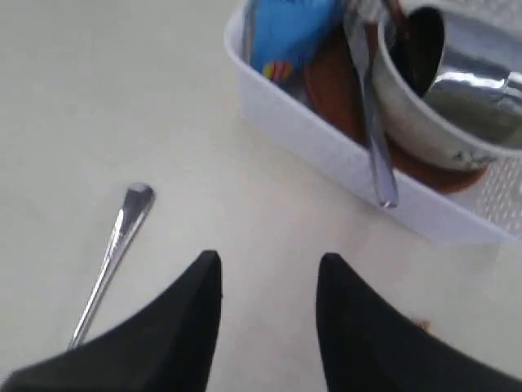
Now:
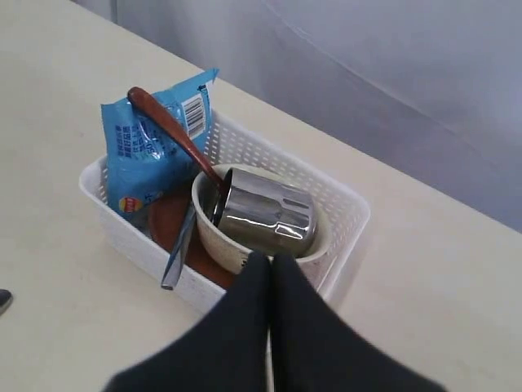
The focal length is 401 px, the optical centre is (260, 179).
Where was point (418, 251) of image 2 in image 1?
out of view
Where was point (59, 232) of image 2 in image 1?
[180, 106]
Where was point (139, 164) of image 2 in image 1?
[302, 12]
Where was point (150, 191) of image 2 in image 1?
[305, 50]
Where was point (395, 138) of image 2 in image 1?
out of view
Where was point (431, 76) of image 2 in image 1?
out of view
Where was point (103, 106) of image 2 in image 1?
out of view
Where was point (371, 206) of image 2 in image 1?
out of view
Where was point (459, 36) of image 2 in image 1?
out of view
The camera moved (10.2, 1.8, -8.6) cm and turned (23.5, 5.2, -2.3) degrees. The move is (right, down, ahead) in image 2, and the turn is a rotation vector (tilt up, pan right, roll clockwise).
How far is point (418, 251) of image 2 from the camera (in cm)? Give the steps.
In image 1: out of view, so can't triangulate
Estimated depth ~ 45.4 cm
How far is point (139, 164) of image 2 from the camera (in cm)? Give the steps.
In image 1: (302, 12)
Lens distortion: small
Corrected for the turn = (302, 12) rotated by (-23.5, -5.2, 2.3) degrees = (266, 187)
Shift in x = 266 - 139 = 127 px
Pixels from centre = 266 - 260 = 6 px
Depth = (focal length * move right - pixels from centre * move ahead) / shift = (401 * 10.2 - 6 * (-8.6)) / 127 = (4090.2 - (-51.6)) / 127 = 4141.8 / 127 = 32.6 cm
